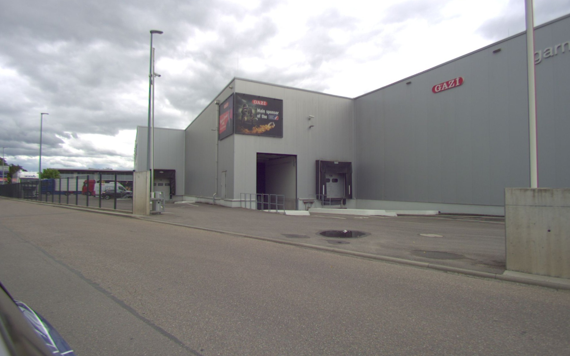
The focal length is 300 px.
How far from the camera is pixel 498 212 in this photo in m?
16.9

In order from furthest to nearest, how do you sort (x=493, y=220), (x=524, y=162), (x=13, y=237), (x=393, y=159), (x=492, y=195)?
(x=393, y=159)
(x=492, y=195)
(x=524, y=162)
(x=493, y=220)
(x=13, y=237)

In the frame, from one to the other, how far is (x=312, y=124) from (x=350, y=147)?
4.39m

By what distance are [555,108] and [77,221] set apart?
2265 cm

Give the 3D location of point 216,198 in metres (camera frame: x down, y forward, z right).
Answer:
(1.70, 25.98, -5.95)

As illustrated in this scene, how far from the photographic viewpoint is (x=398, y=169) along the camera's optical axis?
75.5 ft

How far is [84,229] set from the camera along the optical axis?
10473 millimetres

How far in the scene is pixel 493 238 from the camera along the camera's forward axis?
857 centimetres

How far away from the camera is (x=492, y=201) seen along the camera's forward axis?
17.1 m

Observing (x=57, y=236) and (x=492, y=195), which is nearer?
(x=57, y=236)

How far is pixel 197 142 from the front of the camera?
33.9 m

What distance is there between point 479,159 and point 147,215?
18512 mm

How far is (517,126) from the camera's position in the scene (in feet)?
52.9

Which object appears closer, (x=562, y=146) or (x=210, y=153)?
(x=562, y=146)

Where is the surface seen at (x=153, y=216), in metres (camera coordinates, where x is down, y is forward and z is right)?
(1.77, 14.15, -6.25)

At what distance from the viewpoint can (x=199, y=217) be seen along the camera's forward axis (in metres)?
14.1

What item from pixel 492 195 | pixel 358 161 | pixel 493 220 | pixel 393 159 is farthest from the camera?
pixel 358 161

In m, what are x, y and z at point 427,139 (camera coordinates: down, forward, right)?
(-2.62, 20.89, 9.82)

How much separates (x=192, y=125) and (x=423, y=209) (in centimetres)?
2768

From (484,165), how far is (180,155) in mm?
35657

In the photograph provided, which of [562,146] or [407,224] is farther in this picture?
[562,146]

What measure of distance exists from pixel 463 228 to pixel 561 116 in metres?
9.06

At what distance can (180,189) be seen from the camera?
4146 cm
